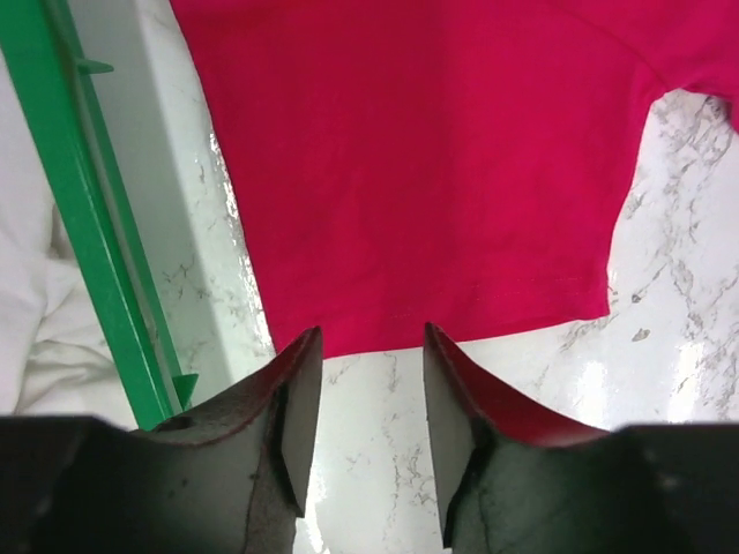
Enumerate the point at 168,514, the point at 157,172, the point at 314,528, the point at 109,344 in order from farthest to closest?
the point at 314,528 → the point at 157,172 → the point at 109,344 → the point at 168,514

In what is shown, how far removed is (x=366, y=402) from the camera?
9.25 inches

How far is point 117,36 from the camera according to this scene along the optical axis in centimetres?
15.9

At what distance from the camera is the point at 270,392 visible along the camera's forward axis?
8.9 centimetres

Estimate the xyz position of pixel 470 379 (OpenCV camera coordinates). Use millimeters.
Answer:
(20, 22, 98)

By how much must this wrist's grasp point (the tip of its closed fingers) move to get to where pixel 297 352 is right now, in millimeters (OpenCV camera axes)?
(-18, 0, -35)

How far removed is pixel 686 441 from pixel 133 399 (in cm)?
15.0

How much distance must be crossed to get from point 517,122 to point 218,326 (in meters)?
0.16

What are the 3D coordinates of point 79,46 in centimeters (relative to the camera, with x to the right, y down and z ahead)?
(-10.3, -8.0, 15.5)

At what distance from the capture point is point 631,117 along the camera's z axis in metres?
0.20

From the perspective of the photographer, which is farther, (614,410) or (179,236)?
(614,410)

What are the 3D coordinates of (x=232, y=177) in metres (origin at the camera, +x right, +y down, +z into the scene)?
(-0.058, -0.041, 0.182)

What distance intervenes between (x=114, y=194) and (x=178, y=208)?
0.03 metres

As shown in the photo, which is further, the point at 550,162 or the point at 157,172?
the point at 550,162

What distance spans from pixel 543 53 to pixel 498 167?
0.161ft

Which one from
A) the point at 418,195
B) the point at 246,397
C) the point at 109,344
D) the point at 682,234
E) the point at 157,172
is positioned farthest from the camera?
the point at 682,234

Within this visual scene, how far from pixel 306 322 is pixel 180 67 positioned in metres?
0.12

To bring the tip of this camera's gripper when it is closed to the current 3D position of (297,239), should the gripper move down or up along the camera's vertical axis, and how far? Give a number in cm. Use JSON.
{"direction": "up", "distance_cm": 3.6}

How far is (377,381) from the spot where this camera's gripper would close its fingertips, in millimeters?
89

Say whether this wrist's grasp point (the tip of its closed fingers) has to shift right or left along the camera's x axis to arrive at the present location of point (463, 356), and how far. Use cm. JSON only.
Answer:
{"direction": "right", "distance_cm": 2.4}

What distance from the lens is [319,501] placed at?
253 mm

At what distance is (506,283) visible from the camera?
0.22 m

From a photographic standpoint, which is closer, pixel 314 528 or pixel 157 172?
pixel 157 172

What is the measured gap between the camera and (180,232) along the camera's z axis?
18.7 cm

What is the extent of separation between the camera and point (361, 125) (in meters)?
0.18

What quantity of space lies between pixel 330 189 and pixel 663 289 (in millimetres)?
190

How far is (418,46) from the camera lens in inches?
6.98
